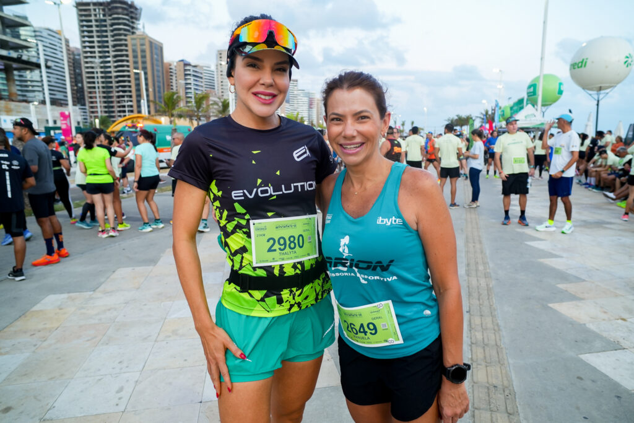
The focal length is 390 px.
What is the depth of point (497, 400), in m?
2.609
